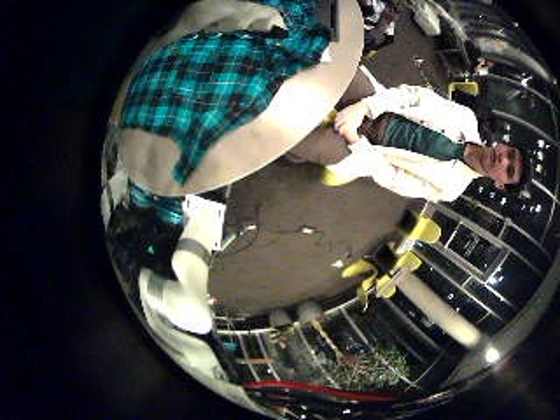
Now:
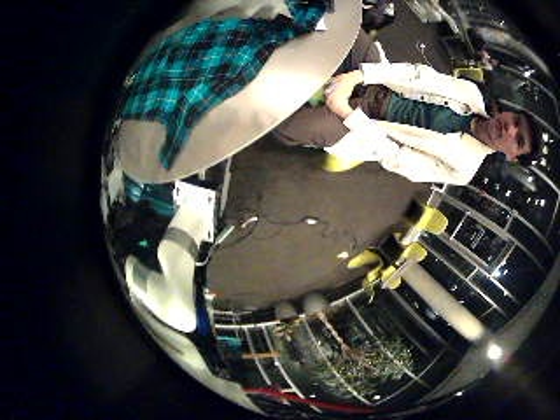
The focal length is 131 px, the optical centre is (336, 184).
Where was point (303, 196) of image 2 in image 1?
[301, 207]
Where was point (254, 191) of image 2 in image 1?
[253, 201]
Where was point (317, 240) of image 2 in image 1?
[313, 249]
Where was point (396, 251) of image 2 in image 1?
[390, 260]
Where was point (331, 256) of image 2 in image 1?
[326, 265]
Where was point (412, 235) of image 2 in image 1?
[406, 244]
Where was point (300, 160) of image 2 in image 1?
[298, 172]
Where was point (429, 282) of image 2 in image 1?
[424, 291]
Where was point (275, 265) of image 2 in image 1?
[271, 273]
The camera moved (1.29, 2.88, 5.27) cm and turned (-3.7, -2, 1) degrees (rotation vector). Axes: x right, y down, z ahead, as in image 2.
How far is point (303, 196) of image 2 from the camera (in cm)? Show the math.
In image 1: (301, 207)
Lens distortion: small
Without the rotation = (301, 207) rotated by (3.7, 2, -1) degrees = (306, 199)
Parallax in x = 306 − 303 = 3 px, too small to triangulate
Depth by eye ≈ 120.8 cm
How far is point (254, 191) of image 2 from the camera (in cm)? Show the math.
In image 1: (253, 201)
Lens distortion: too large to triangulate
Depth by eye ≈ 96.8 cm
